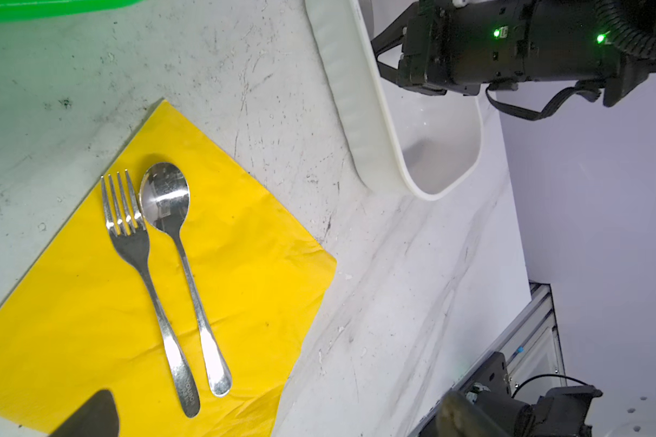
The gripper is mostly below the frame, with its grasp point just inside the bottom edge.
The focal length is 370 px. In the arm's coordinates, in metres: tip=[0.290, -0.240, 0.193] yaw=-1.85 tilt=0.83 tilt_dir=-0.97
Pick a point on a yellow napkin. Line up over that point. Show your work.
Yellow napkin: at (72, 337)
Spot straight below the gripper: (121, 323)
Gap right in the picture: about -0.028 m
Gap up in the picture: about -0.005 m
Picture right, in the arm's axes = (cos(yaw), sin(yaw)) = (cos(-1.85), sin(-1.85)) = (-0.276, -0.961)
Picture up, in the arm's axes = (-sin(yaw), cos(yaw)) = (0.961, -0.276)
Move = gap right * picture right + gap up * picture up = -0.028 * (-0.276, -0.961) + (-0.005) * (0.961, -0.276) = (0.003, 0.028) m
Target = tip + move = (0.290, -0.240) + (0.003, 0.028) = (0.293, -0.212) m
Length of the move = sqrt(0.003^2 + 0.028^2) = 0.028 m
Lined up before moving (within 0.02 m)? 0.028 >= 0.02, so no
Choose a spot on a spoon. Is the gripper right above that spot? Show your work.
Spoon: at (163, 190)
Spot straight below the gripper: (121, 323)
Gap right in the picture: about 0.014 m
Gap up in the picture: about 0.079 m
Picture right, in the arm's axes = (cos(yaw), sin(yaw)) = (cos(-1.85), sin(-1.85)) = (-0.276, -0.961)
Picture up, in the arm's axes = (-sin(yaw), cos(yaw)) = (0.961, -0.276)
Move = gap right * picture right + gap up * picture up = 0.014 * (-0.276, -0.961) + 0.079 * (0.961, -0.276) = (0.072, -0.035) m
Target = tip + move = (0.290, -0.240) + (0.072, -0.035) = (0.362, -0.275) m
Length of the move = sqrt(0.072^2 + (-0.035)^2) = 0.080 m
Lined up (within 0.02 m)? 0.080 >= 0.02, so no
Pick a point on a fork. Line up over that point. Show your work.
Fork: at (130, 240)
Spot straight below the gripper: (121, 323)
Gap right in the picture: about 0.001 m
Gap up in the picture: about 0.049 m
Picture right, in the arm's axes = (cos(yaw), sin(yaw)) = (cos(-1.85), sin(-1.85)) = (-0.276, -0.961)
Picture up, in the arm's axes = (-sin(yaw), cos(yaw)) = (0.961, -0.276)
Move = gap right * picture right + gap up * picture up = 0.001 * (-0.276, -0.961) + 0.049 * (0.961, -0.276) = (0.047, -0.014) m
Target = tip + move = (0.290, -0.240) + (0.047, -0.014) = (0.337, -0.254) m
Length of the move = sqrt(0.047^2 + (-0.014)^2) = 0.049 m
Lined up before moving (within 0.02 m)? 0.049 >= 0.02, so no
